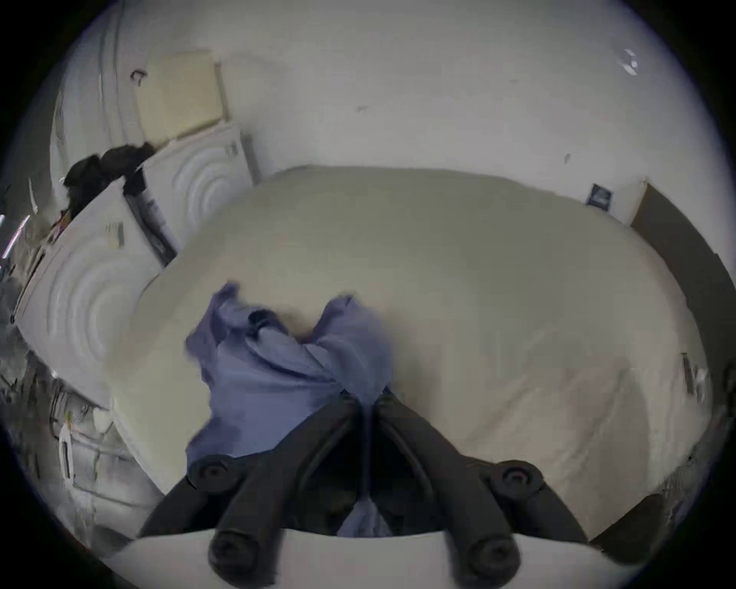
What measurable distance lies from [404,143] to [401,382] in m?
0.950

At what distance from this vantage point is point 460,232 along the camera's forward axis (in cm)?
49.2

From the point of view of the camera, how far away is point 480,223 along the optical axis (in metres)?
0.527

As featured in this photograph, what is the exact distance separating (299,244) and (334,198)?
27.1cm

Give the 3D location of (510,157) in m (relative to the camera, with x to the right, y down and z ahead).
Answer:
(0.638, -0.618, 0.709)

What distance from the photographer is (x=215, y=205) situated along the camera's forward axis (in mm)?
774

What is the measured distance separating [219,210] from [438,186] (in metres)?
0.964

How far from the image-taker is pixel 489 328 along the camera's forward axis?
0.305 metres

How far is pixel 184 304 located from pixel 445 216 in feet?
2.303

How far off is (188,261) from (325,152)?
773 millimetres

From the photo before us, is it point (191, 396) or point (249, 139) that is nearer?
point (191, 396)

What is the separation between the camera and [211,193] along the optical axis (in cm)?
73.2

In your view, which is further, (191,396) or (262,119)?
(262,119)

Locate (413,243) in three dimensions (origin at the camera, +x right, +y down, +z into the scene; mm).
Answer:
(99, -115, 462)

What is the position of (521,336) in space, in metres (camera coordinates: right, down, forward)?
(0.245, 0.065, 0.290)

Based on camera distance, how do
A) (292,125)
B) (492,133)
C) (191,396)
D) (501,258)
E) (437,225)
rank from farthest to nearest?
1. (292,125)
2. (492,133)
3. (437,225)
4. (501,258)
5. (191,396)

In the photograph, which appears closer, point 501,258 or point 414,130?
point 501,258

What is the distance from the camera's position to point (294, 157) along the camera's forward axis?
36.23 inches

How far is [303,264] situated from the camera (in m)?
0.433

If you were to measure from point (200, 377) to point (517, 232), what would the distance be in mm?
793

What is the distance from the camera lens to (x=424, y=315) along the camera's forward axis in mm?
331

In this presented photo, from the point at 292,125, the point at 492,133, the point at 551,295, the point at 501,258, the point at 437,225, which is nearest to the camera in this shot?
the point at 551,295

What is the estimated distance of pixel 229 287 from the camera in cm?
39.9
